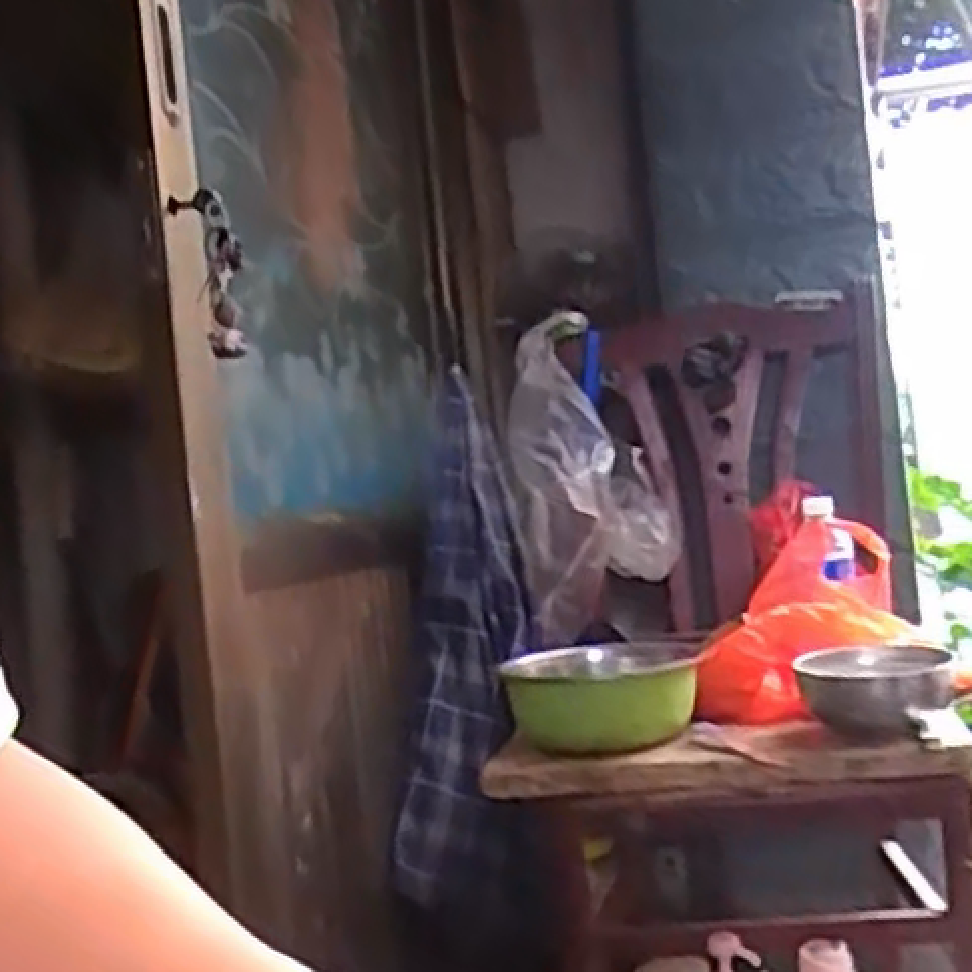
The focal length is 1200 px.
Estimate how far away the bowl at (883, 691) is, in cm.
112.0
